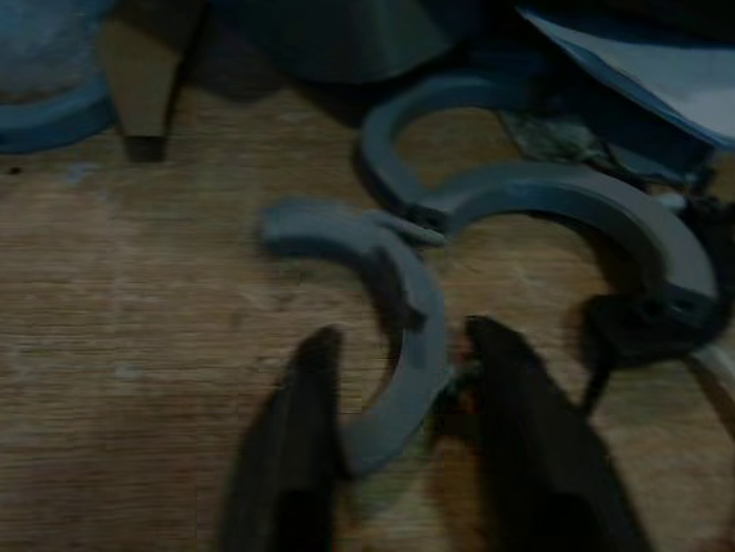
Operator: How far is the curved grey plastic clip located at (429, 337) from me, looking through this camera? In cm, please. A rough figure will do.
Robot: 10 cm
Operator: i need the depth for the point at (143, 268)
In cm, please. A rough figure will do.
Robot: 13 cm
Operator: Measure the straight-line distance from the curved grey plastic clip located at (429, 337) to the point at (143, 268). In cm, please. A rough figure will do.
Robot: 8 cm
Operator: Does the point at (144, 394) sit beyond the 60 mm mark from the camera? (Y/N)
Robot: Y
